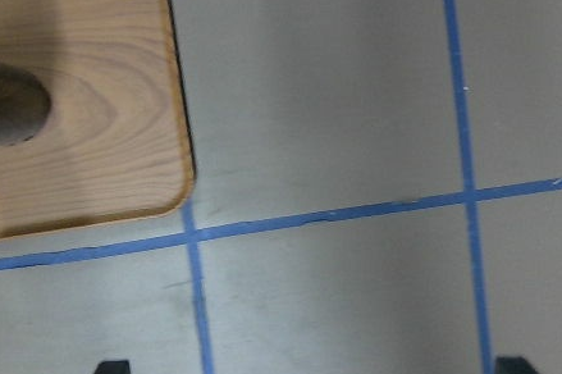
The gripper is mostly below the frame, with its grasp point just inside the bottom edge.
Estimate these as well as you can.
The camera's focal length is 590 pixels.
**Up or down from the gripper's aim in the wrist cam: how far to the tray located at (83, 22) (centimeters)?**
13.6 cm up

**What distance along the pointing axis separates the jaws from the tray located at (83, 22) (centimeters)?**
About 35.1 cm

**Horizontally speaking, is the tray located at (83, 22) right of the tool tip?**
No

